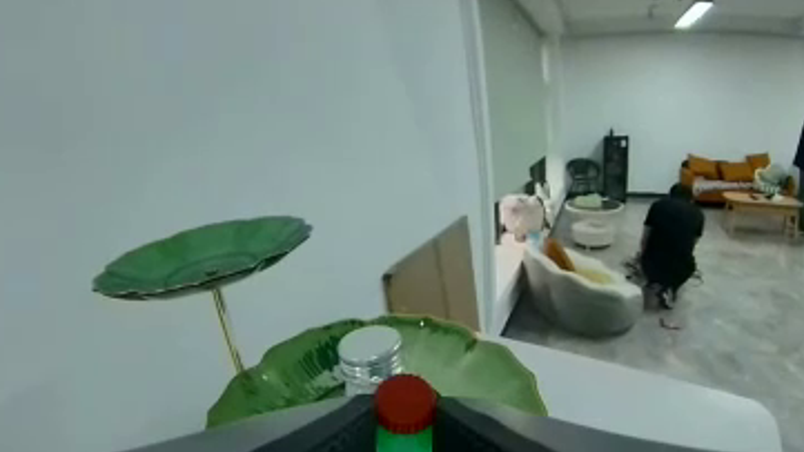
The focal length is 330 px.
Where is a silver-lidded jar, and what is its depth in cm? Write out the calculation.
Position in the image: (368, 355)
Endpoints: (336, 364), (403, 357)
Span in pixels = sqrt((403 - 336)**2 + (364 - 357)**2) = 67 px
Real span ~ 3.3 cm
Distance = focal length * real span / span in pixels = 330 * 3.3 / 67 = 16.3 cm
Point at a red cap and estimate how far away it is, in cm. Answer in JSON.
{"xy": [404, 401], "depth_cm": 10.3}
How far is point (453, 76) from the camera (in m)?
1.279
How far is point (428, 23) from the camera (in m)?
1.088
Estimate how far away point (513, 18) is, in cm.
296.1
